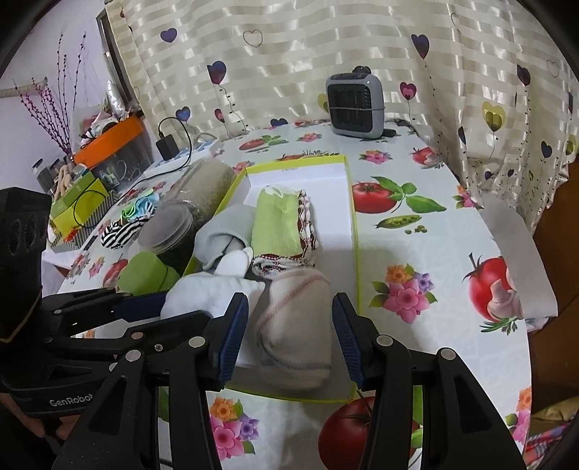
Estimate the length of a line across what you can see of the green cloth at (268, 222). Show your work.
True span ≈ 4.0 cm
Endpoints: (253, 222), (296, 223)
Span in pixels = √((296 - 253)² + (223 - 222)²) = 43 px
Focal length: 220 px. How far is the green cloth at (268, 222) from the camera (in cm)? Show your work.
Distance = focal length · true span / span in pixels = 220 · 4.0 / 43 = 20.5 cm
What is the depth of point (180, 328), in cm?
11.1
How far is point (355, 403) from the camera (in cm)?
11.7
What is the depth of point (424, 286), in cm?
16.2
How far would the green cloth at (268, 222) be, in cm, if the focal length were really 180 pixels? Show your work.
Distance = focal length · true span / span in pixels = 180 · 4.0 / 43 = 16.7 cm
